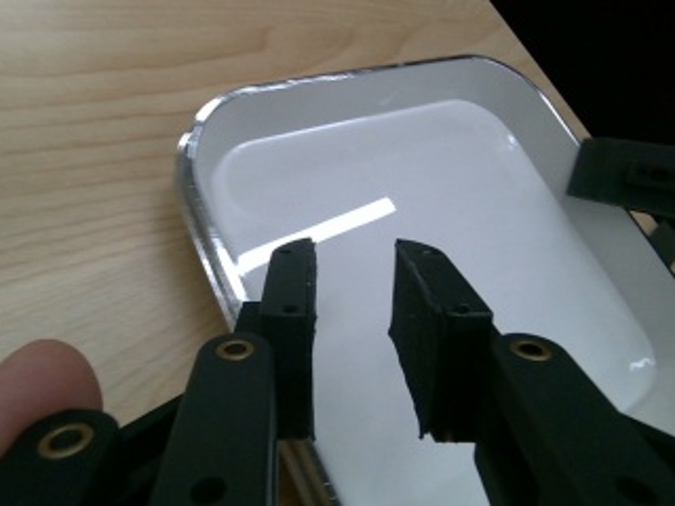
### Taking 5 inches as the threshold, is the spot at pixel x=389, y=264 beyond it from the camera? (yes/no)
yes

### Give me the depth of the spot at pixel x=271, y=55. I need it in inches.
7.7 inches

### Estimate depth: the spot at pixel x=220, y=241. I need it in inches.
3.9 inches

### Let me know the depth of the spot at pixel x=633, y=334. I need it in inches.
8.3 inches

### the camera and the spot at pixel x=332, y=401 less than 8 inches apart? (yes/no)
yes

### I want to know how far the spot at pixel x=389, y=264 is from the spot at pixel x=673, y=363. I need it in inches.
5.5 inches

### Work out how far the spot at pixel x=271, y=55 is from the spot at pixel x=633, y=334. I need it in inches.
7.9 inches

### how far away is the spot at pixel x=136, y=39 from the camera in this shot
I need it in inches.
6.4 inches

